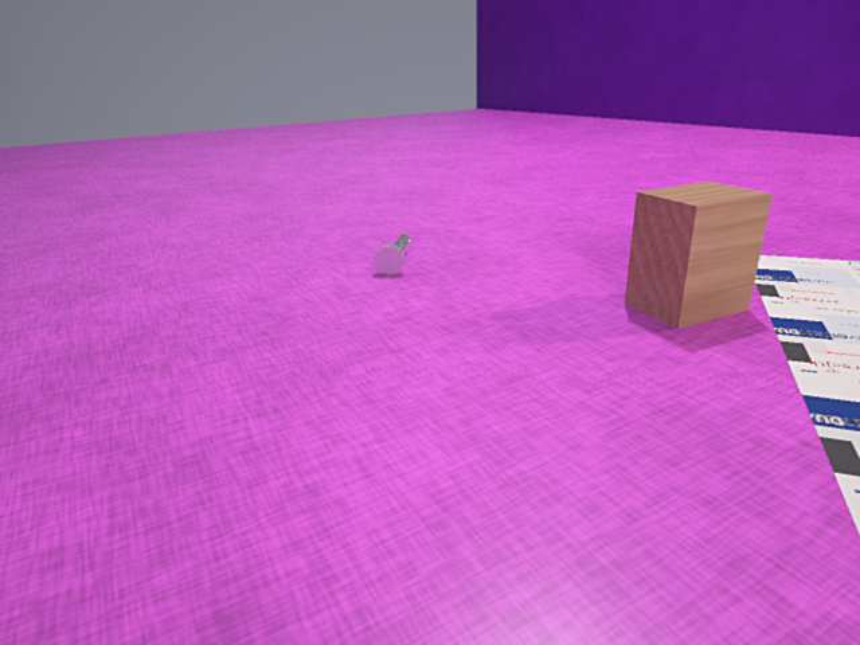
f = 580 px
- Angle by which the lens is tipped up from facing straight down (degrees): 66°
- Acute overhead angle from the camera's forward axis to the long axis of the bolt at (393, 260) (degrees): 10°
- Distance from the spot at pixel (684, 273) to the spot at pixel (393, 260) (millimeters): 171 mm
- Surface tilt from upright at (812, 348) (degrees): 90°
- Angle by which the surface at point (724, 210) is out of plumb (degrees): 0°
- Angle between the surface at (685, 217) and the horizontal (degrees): 90°
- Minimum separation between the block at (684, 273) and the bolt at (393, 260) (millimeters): 134 mm
